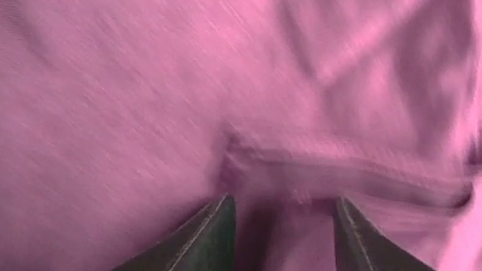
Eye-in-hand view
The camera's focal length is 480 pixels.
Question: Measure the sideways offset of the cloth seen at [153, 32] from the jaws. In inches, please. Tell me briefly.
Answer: 1.4 inches left, more or less.

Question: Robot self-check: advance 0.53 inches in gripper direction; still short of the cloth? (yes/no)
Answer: yes

